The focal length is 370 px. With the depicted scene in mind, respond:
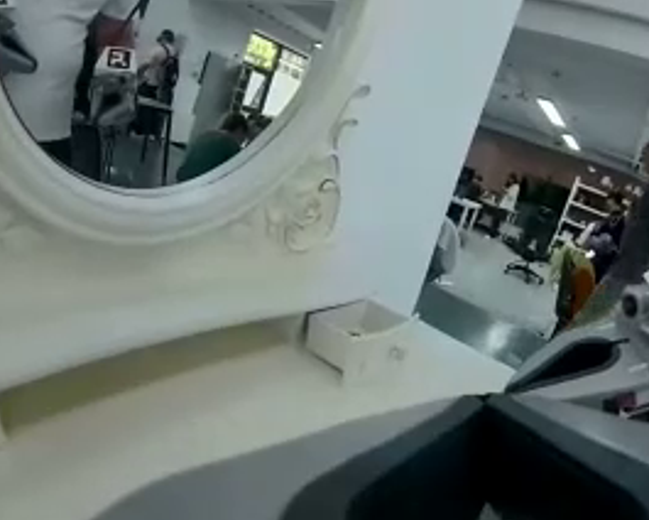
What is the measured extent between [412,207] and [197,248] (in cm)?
63.8

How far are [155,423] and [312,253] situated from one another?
0.392 metres

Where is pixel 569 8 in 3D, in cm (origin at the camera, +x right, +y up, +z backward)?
(200.5, 228.6, -233.1)

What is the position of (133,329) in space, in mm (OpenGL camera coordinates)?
(-214, -77, -428)

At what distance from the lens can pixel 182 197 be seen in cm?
52.0

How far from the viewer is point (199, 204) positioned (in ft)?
1.741

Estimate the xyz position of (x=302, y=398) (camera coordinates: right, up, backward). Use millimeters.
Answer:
(-38, -198, -546)

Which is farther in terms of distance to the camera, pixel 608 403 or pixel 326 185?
pixel 326 185

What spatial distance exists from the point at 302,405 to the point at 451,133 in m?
0.872

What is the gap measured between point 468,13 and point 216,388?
1006 mm

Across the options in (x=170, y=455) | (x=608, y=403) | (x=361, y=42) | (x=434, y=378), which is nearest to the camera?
(x=608, y=403)

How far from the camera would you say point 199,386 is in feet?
1.700

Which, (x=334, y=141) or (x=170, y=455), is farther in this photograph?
(x=334, y=141)

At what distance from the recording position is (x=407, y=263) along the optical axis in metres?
1.167

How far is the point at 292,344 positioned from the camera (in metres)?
0.662

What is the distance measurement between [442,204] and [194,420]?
1.004 meters

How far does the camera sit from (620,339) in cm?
20.5

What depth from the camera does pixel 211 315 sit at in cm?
50.6

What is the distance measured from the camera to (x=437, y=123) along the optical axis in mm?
938

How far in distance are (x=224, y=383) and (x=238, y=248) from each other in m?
0.209

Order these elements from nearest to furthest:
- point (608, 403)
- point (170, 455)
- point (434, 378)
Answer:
point (608, 403) < point (170, 455) < point (434, 378)

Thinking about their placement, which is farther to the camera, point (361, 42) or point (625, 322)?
point (361, 42)

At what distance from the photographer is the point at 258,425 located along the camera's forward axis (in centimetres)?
48.0
